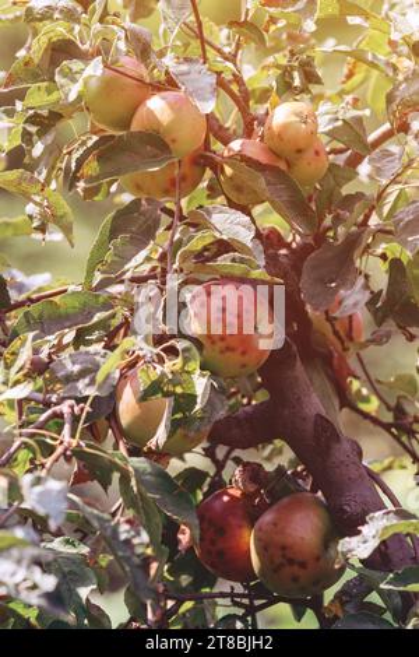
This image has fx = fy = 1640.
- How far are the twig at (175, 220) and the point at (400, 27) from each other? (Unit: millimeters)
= 222
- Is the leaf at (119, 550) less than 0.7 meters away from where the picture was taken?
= no
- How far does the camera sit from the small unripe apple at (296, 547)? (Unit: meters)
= 1.175
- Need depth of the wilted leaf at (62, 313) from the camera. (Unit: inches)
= 43.3
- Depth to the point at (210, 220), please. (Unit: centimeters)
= 110.0
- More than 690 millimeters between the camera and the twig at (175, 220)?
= yes
